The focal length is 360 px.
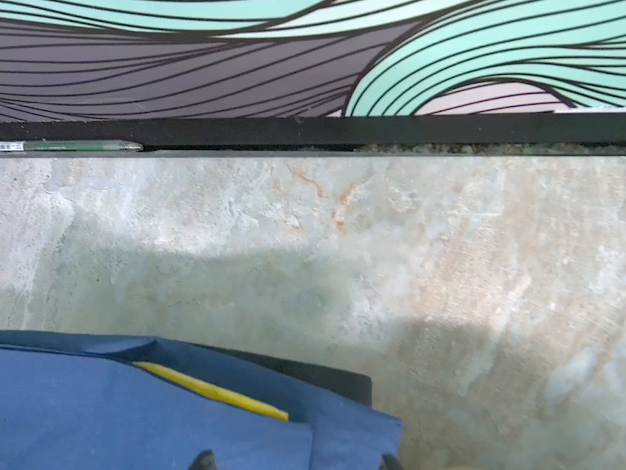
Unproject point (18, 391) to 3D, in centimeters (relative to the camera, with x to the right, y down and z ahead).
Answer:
(-13.5, 6.7, 15.5)

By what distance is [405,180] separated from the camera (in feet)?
0.808

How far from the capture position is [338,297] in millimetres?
226

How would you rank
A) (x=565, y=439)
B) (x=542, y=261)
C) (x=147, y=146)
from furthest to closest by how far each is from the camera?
1. (x=147, y=146)
2. (x=542, y=261)
3. (x=565, y=439)

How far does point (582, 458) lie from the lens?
19.5cm

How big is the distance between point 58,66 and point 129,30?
0.068 m

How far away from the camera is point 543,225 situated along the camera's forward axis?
0.233 meters

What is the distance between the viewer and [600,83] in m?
0.252

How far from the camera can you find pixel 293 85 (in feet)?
0.844

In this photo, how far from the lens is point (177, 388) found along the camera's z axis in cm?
14.6

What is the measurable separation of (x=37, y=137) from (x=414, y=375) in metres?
0.326

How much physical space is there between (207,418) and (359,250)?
133mm

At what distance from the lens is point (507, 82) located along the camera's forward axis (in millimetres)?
253

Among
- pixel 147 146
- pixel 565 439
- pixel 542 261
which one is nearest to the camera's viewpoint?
pixel 565 439

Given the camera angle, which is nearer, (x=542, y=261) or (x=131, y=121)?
(x=542, y=261)

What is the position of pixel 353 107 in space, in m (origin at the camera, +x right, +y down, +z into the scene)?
(0.029, -0.086, 0.274)

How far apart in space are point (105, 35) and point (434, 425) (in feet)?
0.947

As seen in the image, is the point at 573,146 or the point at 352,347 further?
the point at 573,146

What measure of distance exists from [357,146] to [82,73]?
0.198m

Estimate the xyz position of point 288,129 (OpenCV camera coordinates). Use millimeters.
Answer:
(-19, -73, 278)

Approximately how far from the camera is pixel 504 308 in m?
0.220

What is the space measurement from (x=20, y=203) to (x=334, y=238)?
0.759ft
